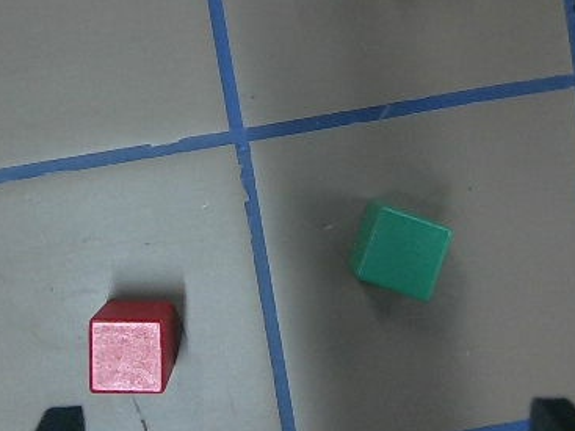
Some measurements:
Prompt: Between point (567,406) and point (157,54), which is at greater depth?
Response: point (157,54)

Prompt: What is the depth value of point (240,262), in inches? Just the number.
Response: 20.4

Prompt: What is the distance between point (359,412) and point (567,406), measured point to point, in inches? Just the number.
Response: 15.9

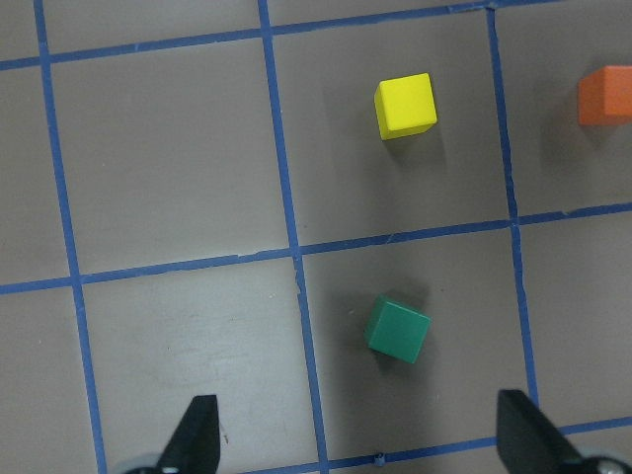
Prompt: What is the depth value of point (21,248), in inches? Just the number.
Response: 19.3

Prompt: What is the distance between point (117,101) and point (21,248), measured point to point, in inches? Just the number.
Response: 7.4

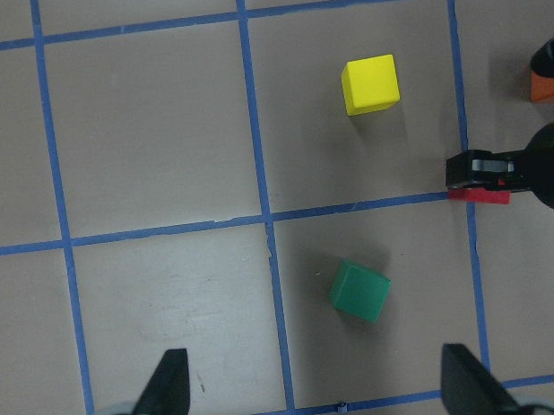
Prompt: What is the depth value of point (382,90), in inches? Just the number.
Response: 17.1

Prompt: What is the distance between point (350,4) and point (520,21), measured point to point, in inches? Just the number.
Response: 7.9

